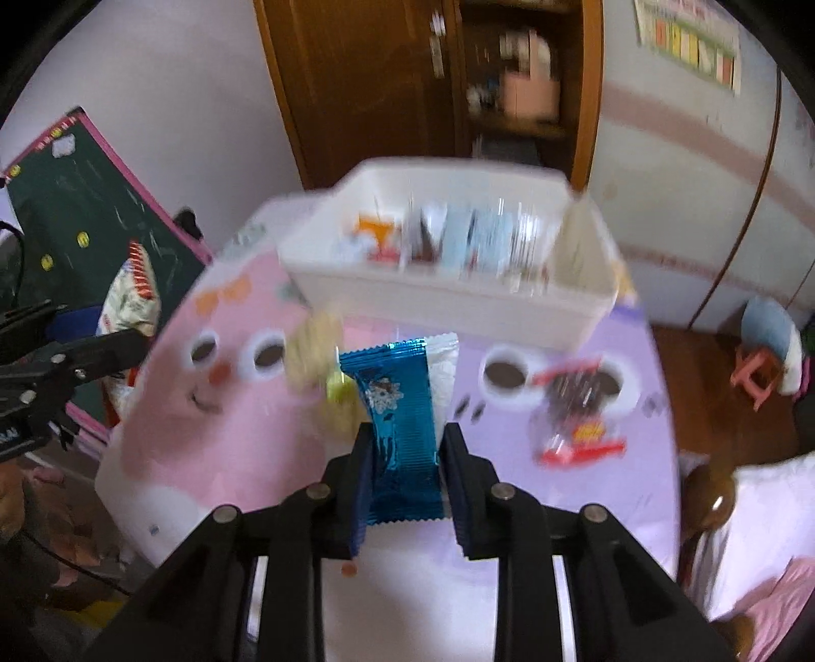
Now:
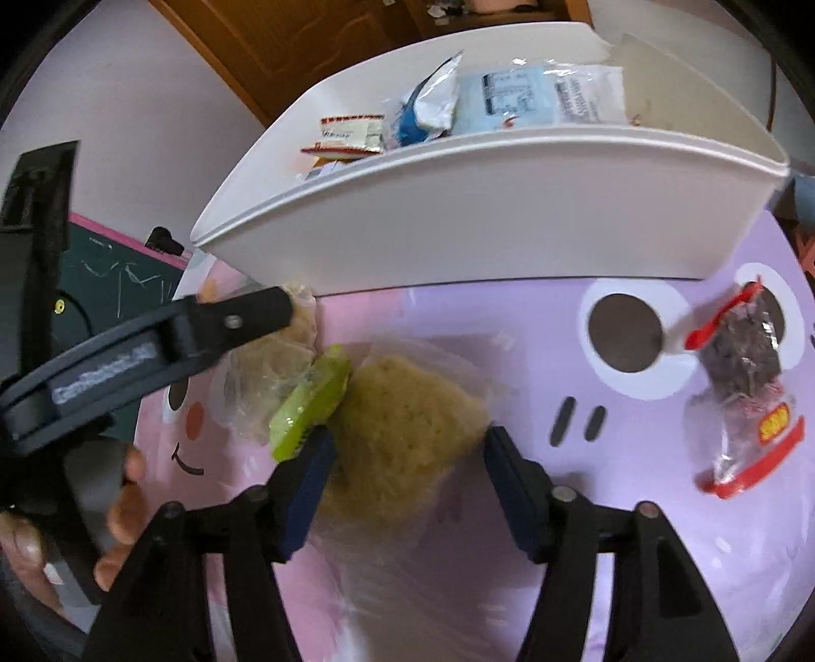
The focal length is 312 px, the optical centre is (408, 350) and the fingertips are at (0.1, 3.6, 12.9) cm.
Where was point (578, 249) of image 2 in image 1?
[490, 324]
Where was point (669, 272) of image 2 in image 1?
[542, 345]
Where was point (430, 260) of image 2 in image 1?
[413, 315]
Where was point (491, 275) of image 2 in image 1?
[443, 328]
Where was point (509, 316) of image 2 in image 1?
[447, 351]
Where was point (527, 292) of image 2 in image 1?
[460, 340]
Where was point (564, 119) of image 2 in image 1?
[507, 259]
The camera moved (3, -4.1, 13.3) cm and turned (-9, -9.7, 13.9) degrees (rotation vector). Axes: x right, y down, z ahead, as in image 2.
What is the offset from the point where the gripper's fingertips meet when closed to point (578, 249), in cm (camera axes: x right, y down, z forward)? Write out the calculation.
Same point in image 1: (490, 324)
Lens distortion: too large to triangulate
Depth ≈ 11.5 cm
Right of the camera ≈ 7.4 cm
Down from the camera ≈ -4.4 cm
Offset = (right, down, depth) - fingertips = (7.4, -4.4, 11.5) - (0.1, 3.6, 12.9) = (7.3, -8.0, -1.4) cm
Is that point where the fingertips would close? no
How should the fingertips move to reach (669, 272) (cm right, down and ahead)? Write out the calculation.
Same point in image 1: (542, 345)
Lens distortion: too large to triangulate
Depth ≈ 11.0 cm
Right of the camera ≈ 12.9 cm
Down from the camera ≈ -3.9 cm
Offset = (right, down, depth) - fingertips = (12.9, -3.9, 11.0) - (0.1, 3.6, 12.9) = (12.8, -7.5, -1.9) cm
Is that point where the fingertips would close? no
